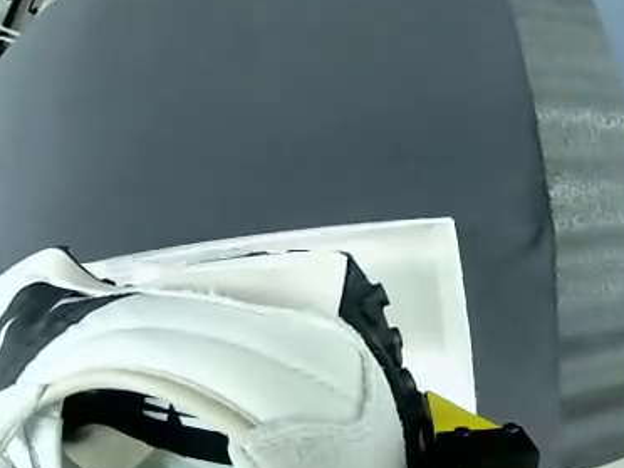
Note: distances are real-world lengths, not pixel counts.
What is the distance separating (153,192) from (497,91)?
0.398 meters

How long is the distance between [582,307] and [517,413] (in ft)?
0.430

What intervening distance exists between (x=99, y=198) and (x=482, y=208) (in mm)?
482

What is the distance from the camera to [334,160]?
34.0 cm

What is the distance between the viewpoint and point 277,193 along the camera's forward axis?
356 mm

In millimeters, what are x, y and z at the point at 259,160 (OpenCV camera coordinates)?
(-57, -76, 363)

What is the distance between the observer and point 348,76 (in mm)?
338

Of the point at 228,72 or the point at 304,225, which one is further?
the point at 228,72

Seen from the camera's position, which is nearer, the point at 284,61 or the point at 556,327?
the point at 556,327

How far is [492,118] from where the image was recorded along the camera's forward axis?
11.68 inches

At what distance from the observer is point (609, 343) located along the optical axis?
0.258 meters

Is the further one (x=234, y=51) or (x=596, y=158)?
(x=234, y=51)

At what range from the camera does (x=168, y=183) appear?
39.8cm

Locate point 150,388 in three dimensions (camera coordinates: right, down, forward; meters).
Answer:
(-0.040, 0.034, 0.071)

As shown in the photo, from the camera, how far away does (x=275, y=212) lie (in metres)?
0.356

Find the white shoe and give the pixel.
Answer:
[202, 384]

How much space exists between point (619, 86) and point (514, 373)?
1.119 ft

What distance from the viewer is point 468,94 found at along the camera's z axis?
11.94 inches
